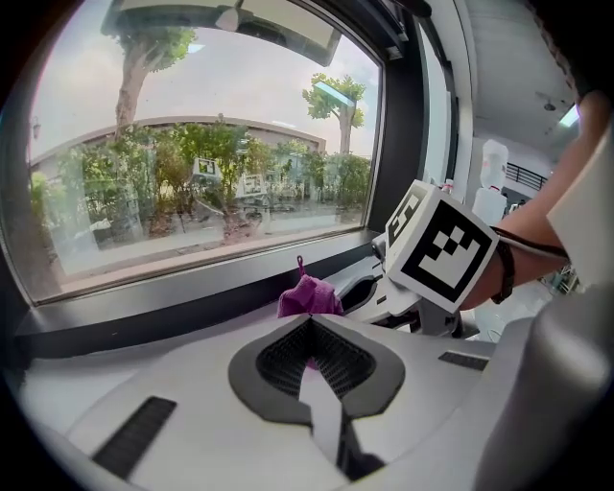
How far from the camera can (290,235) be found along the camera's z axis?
0.311 meters

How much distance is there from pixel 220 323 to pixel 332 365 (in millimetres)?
167

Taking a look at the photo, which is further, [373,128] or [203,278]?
[373,128]

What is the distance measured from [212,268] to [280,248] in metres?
0.126

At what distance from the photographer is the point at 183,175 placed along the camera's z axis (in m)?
0.160

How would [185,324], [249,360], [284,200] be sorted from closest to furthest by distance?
[249,360] < [185,324] < [284,200]

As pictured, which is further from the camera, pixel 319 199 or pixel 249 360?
pixel 319 199

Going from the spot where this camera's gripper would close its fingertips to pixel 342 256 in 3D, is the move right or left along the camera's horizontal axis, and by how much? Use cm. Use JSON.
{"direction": "right", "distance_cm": 6.2}

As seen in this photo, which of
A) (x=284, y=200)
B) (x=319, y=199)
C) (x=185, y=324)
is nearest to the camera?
(x=185, y=324)

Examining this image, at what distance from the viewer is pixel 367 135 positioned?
344 millimetres

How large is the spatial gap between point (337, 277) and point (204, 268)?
240mm

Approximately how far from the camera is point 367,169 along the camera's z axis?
39.3 cm

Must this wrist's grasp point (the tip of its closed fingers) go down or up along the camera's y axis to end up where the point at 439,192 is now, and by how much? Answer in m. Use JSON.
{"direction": "up", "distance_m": 0.084}

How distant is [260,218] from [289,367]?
0.238 metres

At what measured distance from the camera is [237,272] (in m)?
0.195

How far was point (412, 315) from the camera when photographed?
0.111m

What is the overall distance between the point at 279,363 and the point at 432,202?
126 mm

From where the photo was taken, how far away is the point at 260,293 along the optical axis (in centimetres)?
19.6

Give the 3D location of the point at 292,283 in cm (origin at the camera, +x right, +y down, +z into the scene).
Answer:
(-2.6, 6.3, 22.8)

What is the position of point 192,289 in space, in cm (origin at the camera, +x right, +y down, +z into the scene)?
(-14.7, 5.7, 15.2)

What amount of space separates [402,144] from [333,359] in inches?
19.17

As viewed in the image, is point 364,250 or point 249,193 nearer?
point 249,193

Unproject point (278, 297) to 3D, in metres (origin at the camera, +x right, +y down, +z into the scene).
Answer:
(-0.047, 0.085, 0.222)

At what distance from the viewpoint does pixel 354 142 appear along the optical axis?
326 millimetres

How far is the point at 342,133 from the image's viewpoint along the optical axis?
29.5cm

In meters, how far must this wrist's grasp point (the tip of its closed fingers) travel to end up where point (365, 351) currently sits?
0.058

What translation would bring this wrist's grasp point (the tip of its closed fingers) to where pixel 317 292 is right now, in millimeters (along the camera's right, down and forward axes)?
(1, -7, 27)
